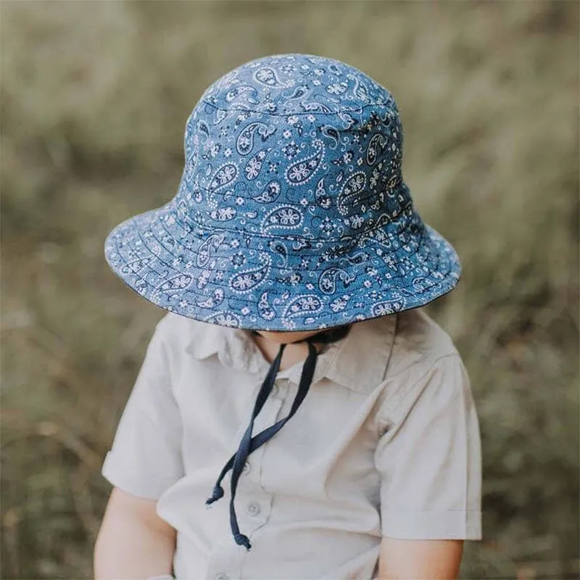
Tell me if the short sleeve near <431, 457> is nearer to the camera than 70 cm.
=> nope
